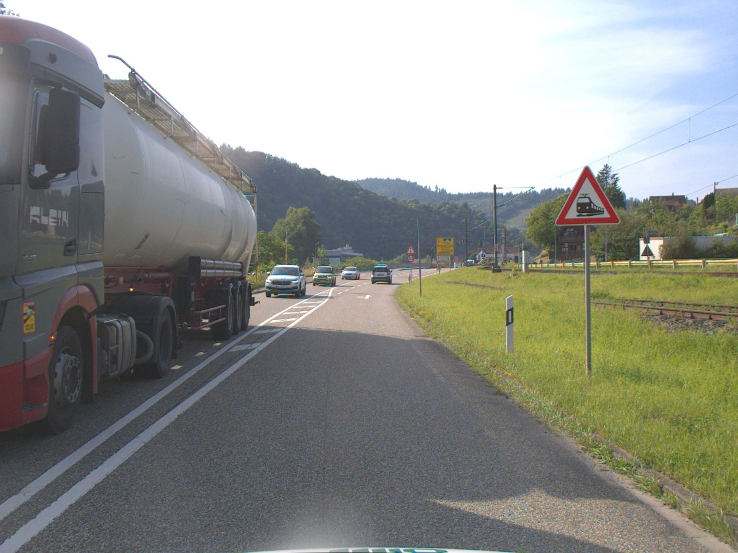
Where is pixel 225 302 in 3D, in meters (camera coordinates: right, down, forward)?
(-2.99, 0.53, 15.41)

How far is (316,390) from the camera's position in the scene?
9.38 meters

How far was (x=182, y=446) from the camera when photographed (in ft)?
20.7

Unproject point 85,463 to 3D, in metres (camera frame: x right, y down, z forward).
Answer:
(-2.19, 1.38, 5.70)

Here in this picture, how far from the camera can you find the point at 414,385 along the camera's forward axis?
9.95 m

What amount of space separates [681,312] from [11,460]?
43.5 ft

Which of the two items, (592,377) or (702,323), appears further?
(702,323)

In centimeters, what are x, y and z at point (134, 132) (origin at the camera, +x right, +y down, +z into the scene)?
(-309, -181, 974)

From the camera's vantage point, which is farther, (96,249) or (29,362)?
(96,249)

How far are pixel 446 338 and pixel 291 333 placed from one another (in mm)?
3718

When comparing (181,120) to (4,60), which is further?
(181,120)

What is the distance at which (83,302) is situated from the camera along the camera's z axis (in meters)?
7.08

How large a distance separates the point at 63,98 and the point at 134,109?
3445mm

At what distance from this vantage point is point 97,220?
7.44 m

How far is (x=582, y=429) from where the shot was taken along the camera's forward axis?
23.1 ft

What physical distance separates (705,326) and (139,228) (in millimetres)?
9450

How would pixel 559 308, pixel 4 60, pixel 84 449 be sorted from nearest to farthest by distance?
1. pixel 84 449
2. pixel 4 60
3. pixel 559 308

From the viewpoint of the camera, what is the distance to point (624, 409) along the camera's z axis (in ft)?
23.4

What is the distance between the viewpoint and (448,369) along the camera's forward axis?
11.5 metres

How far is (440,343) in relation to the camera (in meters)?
15.7

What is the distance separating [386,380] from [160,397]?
10.3 ft

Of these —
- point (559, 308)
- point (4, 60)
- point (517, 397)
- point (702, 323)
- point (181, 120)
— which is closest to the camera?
point (4, 60)

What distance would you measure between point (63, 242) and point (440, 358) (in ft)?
24.8
